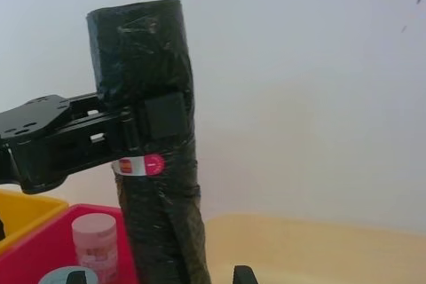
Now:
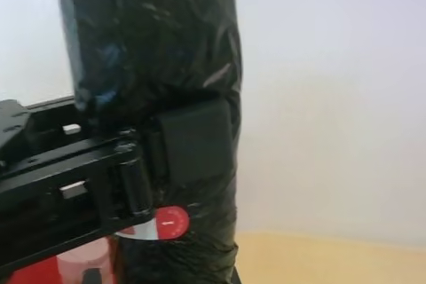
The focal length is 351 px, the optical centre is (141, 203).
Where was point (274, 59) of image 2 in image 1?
[252, 70]
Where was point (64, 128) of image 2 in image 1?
[88, 112]
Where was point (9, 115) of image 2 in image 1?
[57, 102]
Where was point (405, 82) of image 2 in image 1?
[355, 91]
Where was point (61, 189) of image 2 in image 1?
[90, 137]
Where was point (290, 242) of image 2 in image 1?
[266, 222]
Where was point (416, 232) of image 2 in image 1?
[372, 215]
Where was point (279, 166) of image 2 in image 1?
[258, 160]
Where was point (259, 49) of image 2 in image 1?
[240, 62]
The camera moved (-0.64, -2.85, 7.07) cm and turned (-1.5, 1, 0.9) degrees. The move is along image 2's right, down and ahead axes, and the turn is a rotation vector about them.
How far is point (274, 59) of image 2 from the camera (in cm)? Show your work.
In image 1: (252, 70)
Lens distortion: small
With the camera's turn undone = (252, 70) rotated by (1.5, -1, -0.9) degrees = (244, 58)
Disparity in x = 244 − 274 = -30 px
Pixels from centre = 244 − 141 = 103 px
Depth = (focal length × move right − pixels from centre × move ahead) ÷ disparity = (351 × (-0.64) − 103 × 7.07) ÷ (-30) = (-224.64 − 728.21) ÷ (-30) = -952.85 ÷ (-30) = 31.8 cm
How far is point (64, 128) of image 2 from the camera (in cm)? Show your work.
In image 1: (88, 112)
Lens distortion: small
With the camera's turn undone = (88, 112) rotated by (1.5, -1, -0.9) degrees = (80, 103)
Disparity in y = 103 − 128 = -25 px
Pixels from centre = 103 − 203 = -100 px
Depth = (focal length × move down − pixels from centre × move ahead) ÷ disparity = (351 × (-2.85) − (-100) × 7.07) ÷ (-25) = (-1000.35 − (-707)) ÷ (-25) = -293.35 ÷ (-25) = 11.7 cm
